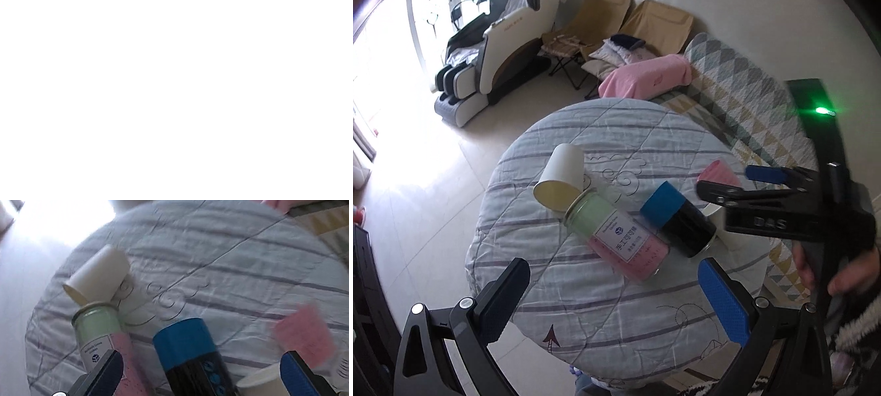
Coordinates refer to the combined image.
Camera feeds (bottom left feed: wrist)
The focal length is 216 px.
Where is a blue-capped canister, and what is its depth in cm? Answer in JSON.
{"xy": [197, 370], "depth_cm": 20.0}
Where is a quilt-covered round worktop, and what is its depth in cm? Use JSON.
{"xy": [239, 238], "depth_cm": 34.3}
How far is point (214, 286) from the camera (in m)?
0.308
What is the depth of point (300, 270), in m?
0.312
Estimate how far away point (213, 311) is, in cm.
29.1
